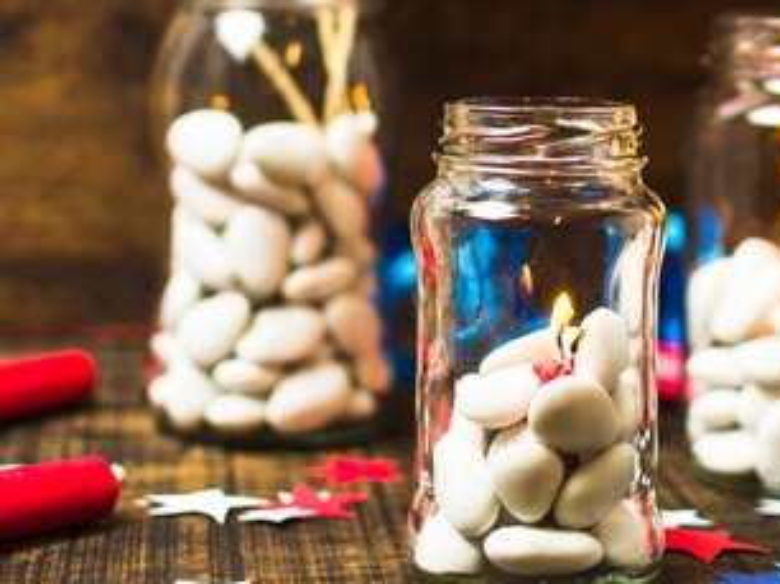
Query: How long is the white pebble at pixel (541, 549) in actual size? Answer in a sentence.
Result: Physically, the white pebble at pixel (541, 549) is about 25 mm in length.
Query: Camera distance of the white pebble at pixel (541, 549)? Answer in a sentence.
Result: Seen from the camera, the white pebble at pixel (541, 549) lies at a depth of 742 mm.
